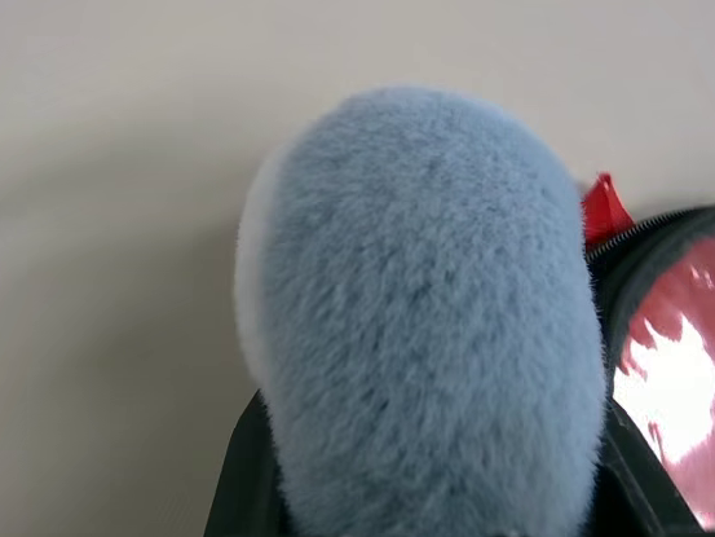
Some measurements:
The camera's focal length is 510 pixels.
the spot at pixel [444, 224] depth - 61 millimeters.
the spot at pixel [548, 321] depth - 61 millimeters.
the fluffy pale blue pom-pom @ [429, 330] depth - 56 millimeters.
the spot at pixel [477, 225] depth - 62 millimeters.
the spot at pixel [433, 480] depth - 55 millimeters.
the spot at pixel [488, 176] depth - 65 millimeters.
